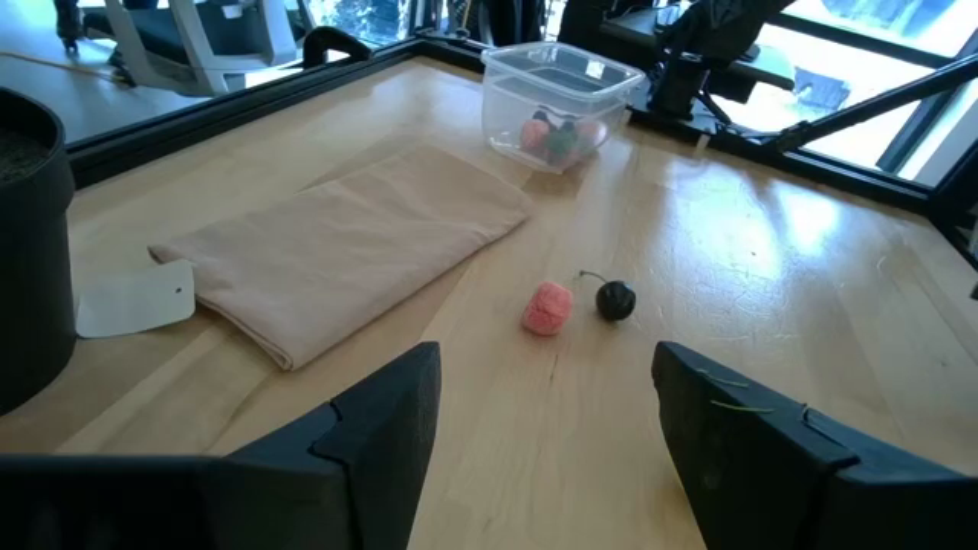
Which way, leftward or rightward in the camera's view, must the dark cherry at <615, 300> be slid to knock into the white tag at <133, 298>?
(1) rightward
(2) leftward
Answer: (2)
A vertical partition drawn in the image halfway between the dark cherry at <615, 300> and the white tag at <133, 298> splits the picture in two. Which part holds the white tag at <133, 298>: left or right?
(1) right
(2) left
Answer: (2)
